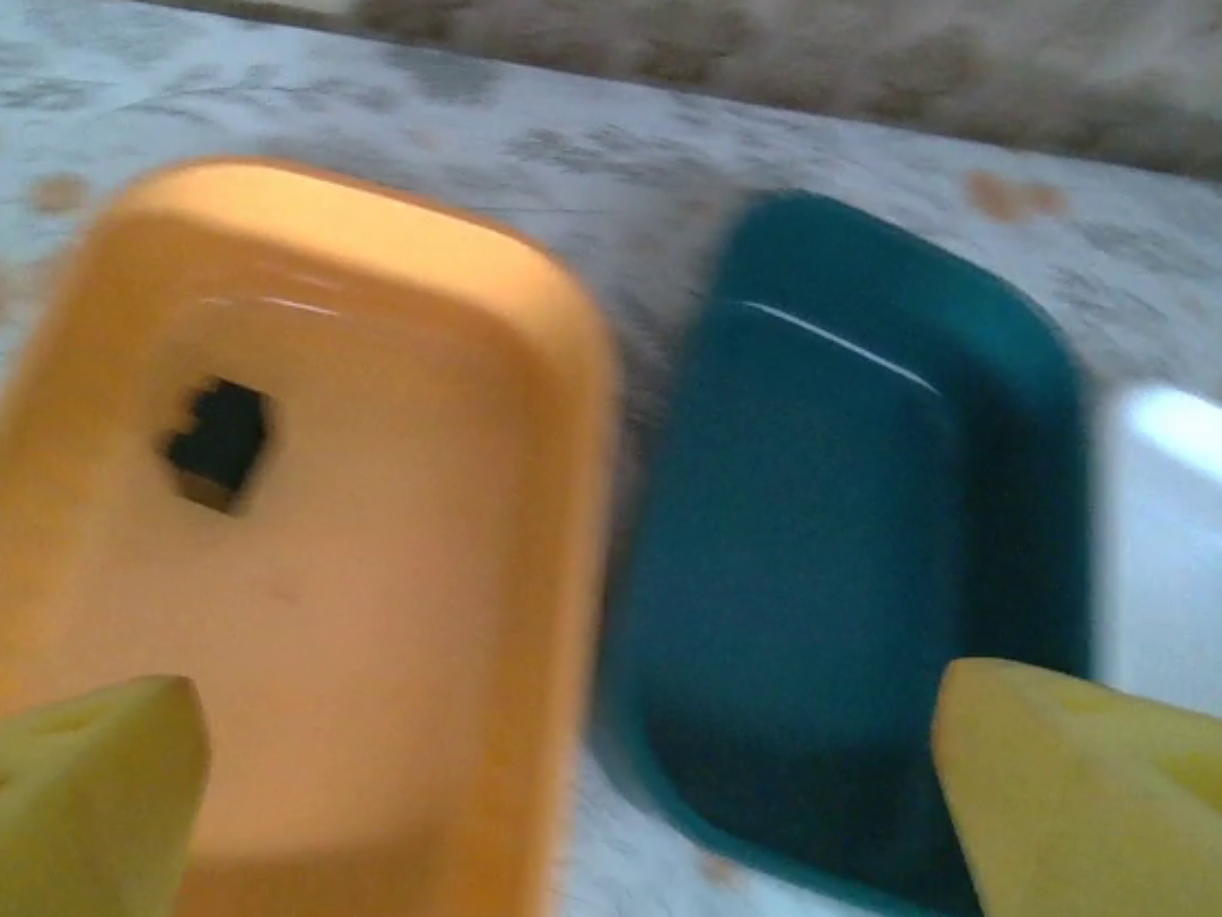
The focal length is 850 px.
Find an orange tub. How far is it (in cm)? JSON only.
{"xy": [358, 546], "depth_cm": 28.7}
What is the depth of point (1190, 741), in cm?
7.1
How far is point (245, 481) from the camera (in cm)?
27.5
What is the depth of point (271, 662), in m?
0.264
